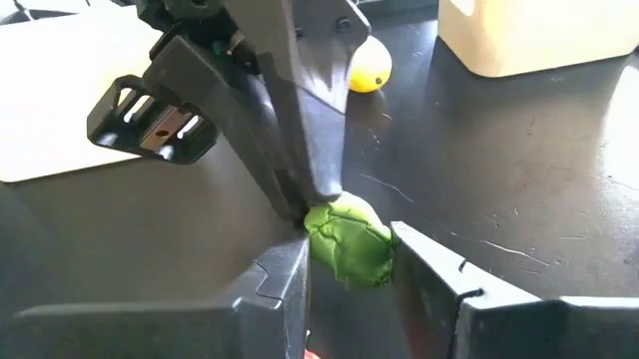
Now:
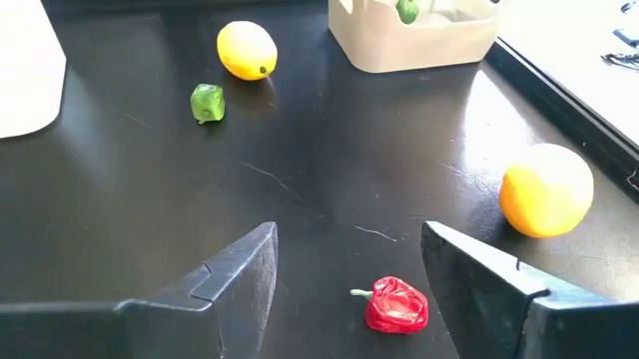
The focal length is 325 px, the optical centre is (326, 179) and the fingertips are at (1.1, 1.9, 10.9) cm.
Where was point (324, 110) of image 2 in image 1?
[442, 119]
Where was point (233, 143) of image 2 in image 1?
[352, 155]
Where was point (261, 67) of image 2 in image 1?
[376, 78]
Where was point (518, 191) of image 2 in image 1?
out of view
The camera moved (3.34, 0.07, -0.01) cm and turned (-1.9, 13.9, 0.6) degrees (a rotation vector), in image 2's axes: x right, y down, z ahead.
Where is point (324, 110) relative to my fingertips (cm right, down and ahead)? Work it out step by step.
Match in image 1: (442, 119)
Lens distortion: small
Without the rotation = (442, 119) rotated by (1.9, -13.9, -0.6) degrees = (358, 111)
Parallax in x = 358 - 324 = 34 px
Pixels from centre = 358 - 326 = 32 px
Depth = (focal length × move right - pixels from centre × move ahead) / parallax = (325 × 3.34 - 32 × (-0.01)) / 34 = (1085.5 - (-0.32)) / 34 = 1085.82 / 34 = 31.9 cm
Right of the camera = (x - centre x) × depth / focal length = (324 - 326) × 31.9 / 325 = -0.2 cm
Down from the camera = (y - centre y) × depth / focal length = (110 - 179) × 31.9 / 325 = -6.8 cm
Offset = (right, down, depth) - fingertips = (-0.2, -6.8, 31.9) - (1.1, 1.9, 10.9) = (-1.3, -8.7, 21.0) cm
Between the fingers? no
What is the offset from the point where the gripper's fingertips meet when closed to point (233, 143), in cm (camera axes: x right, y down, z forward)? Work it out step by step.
Match in image 1: (352, 155)
Lens distortion: small
Without the rotation = (352, 155) rotated by (1.9, -13.9, -0.6) degrees = (272, 144)
Parallax in x = 272 - 233 = 39 px
Pixels from centre = 272 - 326 = -54 px
Depth = (focal length × move right - pixels from centre × move ahead) / parallax = (325 × 3.34 - (-54) × (-0.01)) / 39 = (1085.5 - 0.54) / 39 = 1084.96 / 39 = 27.8 cm
Right of the camera = (x - centre x) × depth / focal length = (233 - 326) × 27.8 / 325 = -8.0 cm
Down from the camera = (y - centre y) × depth / focal length = (143 - 179) × 27.8 / 325 = -3.1 cm
Offset = (right, down, depth) - fingertips = (-8.0, -3.1, 27.8) - (1.1, 1.9, 10.9) = (-9.1, -5.0, 16.9) cm
Between the fingers? no
